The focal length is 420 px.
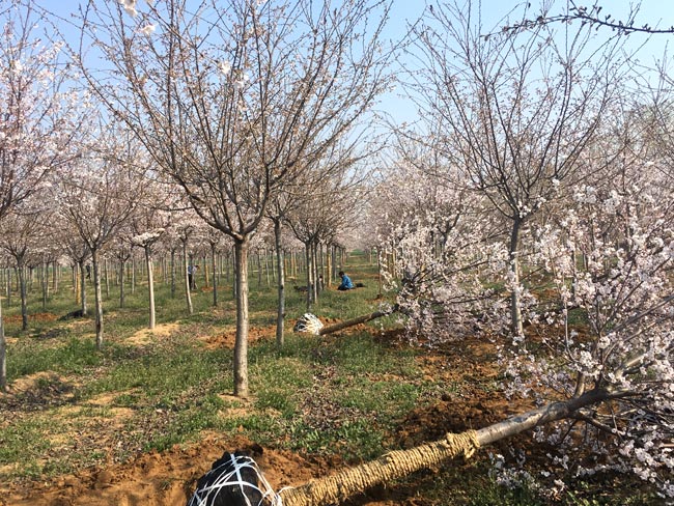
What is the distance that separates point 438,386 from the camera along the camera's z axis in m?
7.02

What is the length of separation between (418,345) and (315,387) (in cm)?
306

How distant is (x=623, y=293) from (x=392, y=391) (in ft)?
12.6

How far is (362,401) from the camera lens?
21.1 ft

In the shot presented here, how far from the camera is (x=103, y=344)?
11.2m

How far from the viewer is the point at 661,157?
10.4m

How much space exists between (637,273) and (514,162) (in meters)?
4.60

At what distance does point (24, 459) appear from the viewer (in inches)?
203

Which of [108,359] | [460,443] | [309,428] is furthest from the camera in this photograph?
[108,359]

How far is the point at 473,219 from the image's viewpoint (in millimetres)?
14672

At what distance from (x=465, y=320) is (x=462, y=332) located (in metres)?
0.40

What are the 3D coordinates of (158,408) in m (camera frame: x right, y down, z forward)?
(-2.83, 2.45, 6.67)

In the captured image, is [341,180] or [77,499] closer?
[77,499]

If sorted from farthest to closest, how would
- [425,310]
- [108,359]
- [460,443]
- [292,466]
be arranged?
1. [108,359]
2. [425,310]
3. [292,466]
4. [460,443]

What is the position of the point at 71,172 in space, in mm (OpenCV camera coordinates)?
(-6197, -1872, 9820)

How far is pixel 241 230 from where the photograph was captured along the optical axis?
6.62 metres

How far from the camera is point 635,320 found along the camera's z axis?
389 cm

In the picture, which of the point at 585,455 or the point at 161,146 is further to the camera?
the point at 161,146

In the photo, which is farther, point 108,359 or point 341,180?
point 341,180

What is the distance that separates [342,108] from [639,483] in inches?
232

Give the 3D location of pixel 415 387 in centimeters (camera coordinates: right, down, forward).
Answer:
(130, 223, 700)

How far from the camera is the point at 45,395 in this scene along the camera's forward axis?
7.75m

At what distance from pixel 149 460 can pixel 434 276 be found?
610cm
